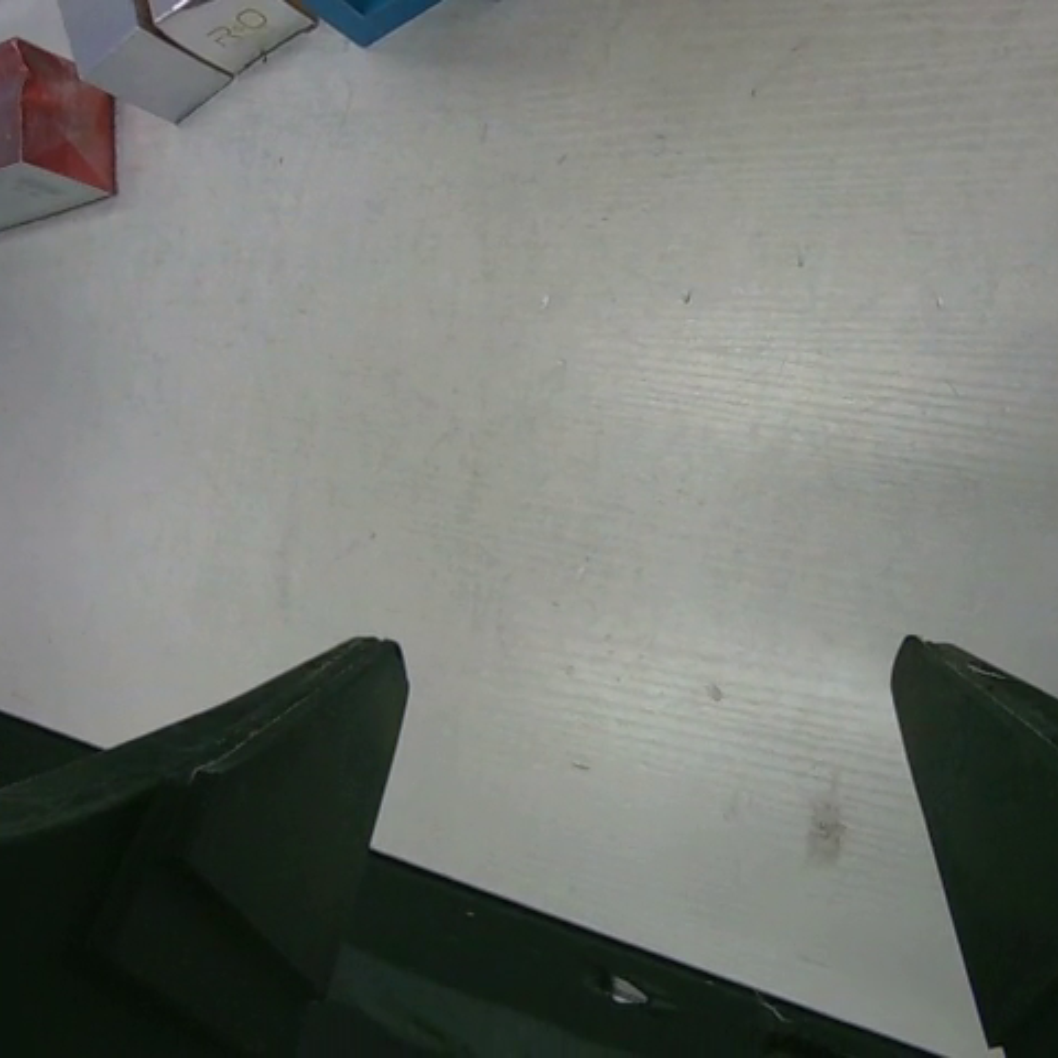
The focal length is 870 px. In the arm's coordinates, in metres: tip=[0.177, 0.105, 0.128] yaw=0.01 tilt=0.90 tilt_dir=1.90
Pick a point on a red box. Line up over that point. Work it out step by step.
Red box: at (29, 126)
Spot straight below the gripper: (799, 573)
Offset right in the picture ≈ -0.318 m
Offset up in the picture ≈ 0.179 m
Picture right, in the arm's axes = (cos(yaw), sin(yaw)) = (cos(0.01), sin(0.01)) = (1.000, 0.010)
Picture up, in the arm's axes = (-sin(yaw), cos(yaw)) = (-0.010, 1.000)
Move = offset right × picture right + offset up × picture up = -0.318 × (1.000, 0.010) + 0.179 × (-0.010, 1.000) = (-0.320, 0.176) m
Target = tip + move = (0.177, 0.105) + (-0.320, 0.176) = (-0.143, 0.281) m
Distance to move = √((-0.320)² + 0.176²) = 0.365 m
Lined up before moving (within 0.02 m)? 0.365 ≥ 0.02, so no
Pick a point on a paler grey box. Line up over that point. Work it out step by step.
Paler grey box: at (122, 56)
Spot straight below the gripper: (799, 573)
Offset right in the picture ≈ -0.260 m
Offset up in the picture ≈ 0.197 m
Picture right, in the arm's axes = (cos(yaw), sin(yaw)) = (cos(0.01), sin(0.01)) = (1.000, 0.010)
Picture up, in the arm's axes = (-sin(yaw), cos(yaw)) = (-0.010, 1.000)
Move = offset right × picture right + offset up × picture up = -0.260 × (1.000, 0.010) + 0.197 × (-0.010, 1.000) = (-0.262, 0.194) m
Target = tip + move = (0.177, 0.105) + (-0.262, 0.194) = (-0.085, 0.299) m
Distance to move = √((-0.262)² + 0.194²) = 0.326 m
Lined up before moving (within 0.02 m)? 0.326 ≥ 0.02, so no
